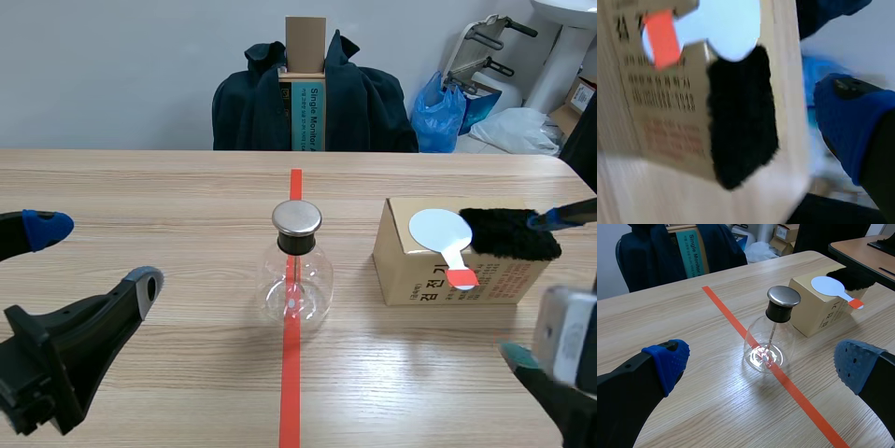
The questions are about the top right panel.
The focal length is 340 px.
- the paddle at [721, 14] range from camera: 23.3 cm.
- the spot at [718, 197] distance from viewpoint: 43.3 cm.
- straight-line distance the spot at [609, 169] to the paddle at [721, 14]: 17.2 cm.
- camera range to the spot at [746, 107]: 26.1 cm.
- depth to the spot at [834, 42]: 181.9 cm.
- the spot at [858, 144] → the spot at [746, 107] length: 16.7 cm.
